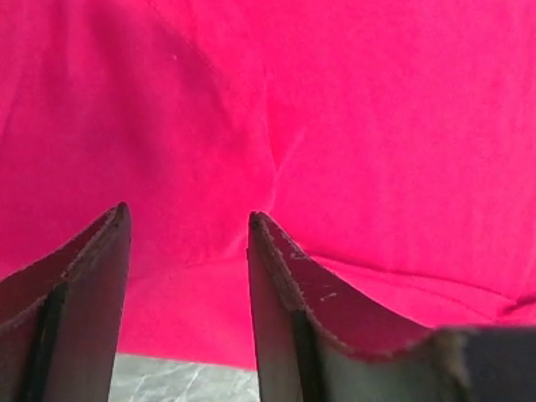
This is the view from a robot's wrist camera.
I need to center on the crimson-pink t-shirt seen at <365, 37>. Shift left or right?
right
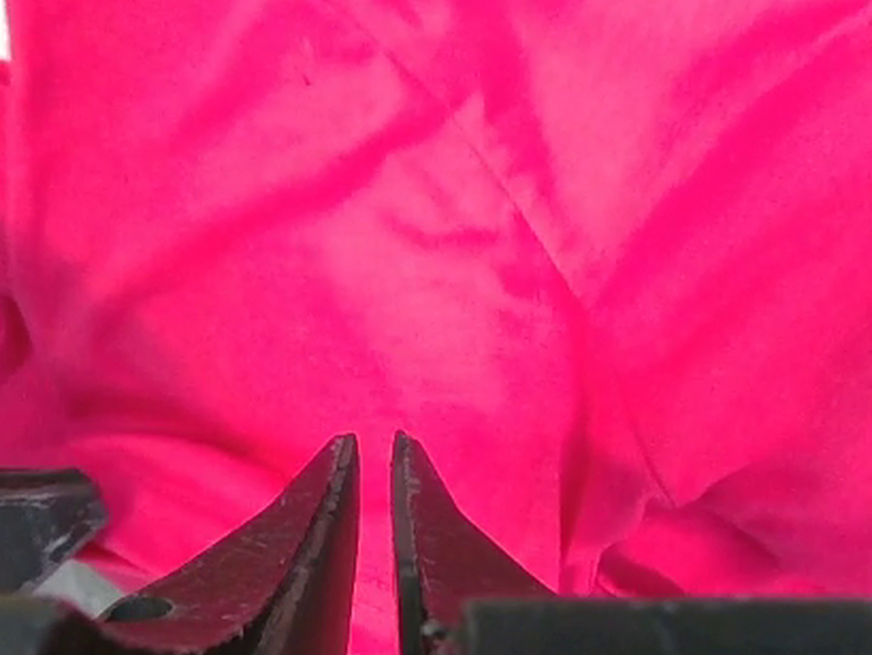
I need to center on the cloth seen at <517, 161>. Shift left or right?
right
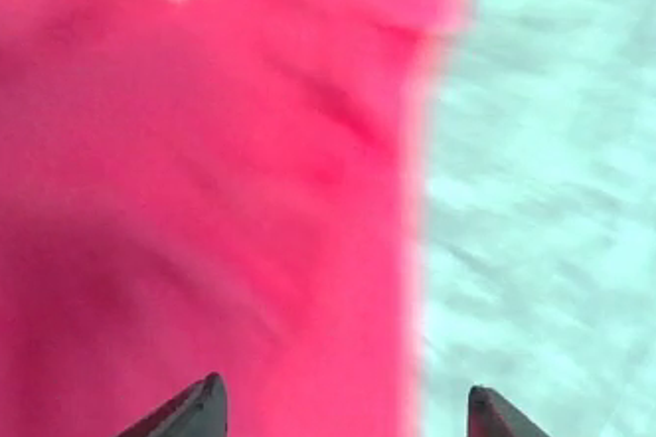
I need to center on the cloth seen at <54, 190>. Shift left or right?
left
